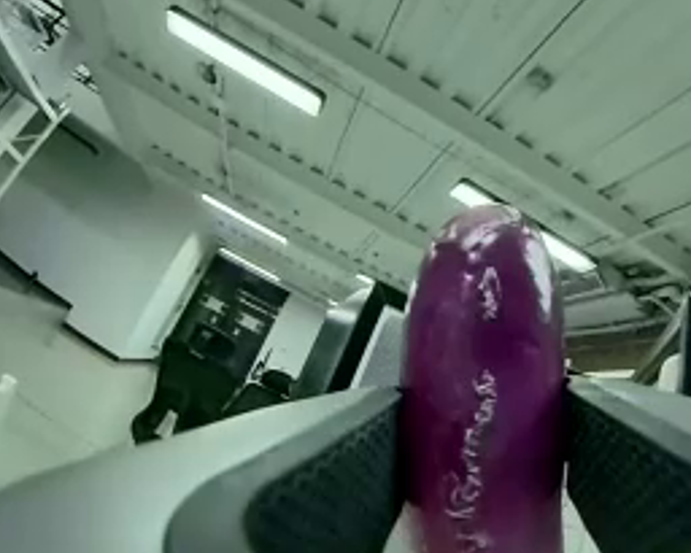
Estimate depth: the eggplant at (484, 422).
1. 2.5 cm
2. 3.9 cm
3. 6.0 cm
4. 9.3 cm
4

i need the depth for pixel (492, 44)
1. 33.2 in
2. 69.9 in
2

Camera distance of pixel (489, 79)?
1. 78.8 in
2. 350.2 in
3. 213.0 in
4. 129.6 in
1

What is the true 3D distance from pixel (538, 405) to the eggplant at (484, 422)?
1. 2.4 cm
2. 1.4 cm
2

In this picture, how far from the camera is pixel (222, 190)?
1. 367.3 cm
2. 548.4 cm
2

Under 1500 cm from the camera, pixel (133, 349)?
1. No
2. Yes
2

